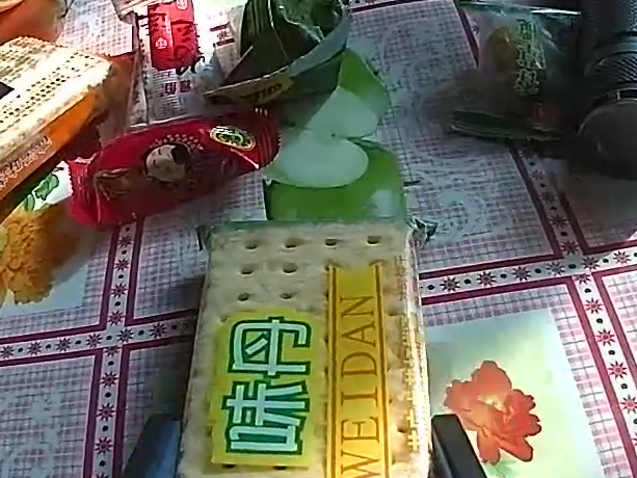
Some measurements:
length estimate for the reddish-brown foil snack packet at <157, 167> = 6.5cm
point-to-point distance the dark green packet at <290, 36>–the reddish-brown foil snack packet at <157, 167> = 5.7cm
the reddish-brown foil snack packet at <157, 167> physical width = 2.5cm
